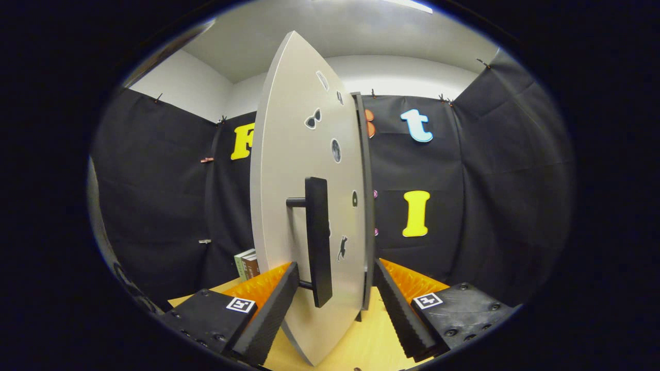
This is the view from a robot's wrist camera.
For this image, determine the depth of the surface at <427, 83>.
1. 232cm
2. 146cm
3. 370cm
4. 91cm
4
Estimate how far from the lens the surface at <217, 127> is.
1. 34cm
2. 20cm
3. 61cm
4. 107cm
4
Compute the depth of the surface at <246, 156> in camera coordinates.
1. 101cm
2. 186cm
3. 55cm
1
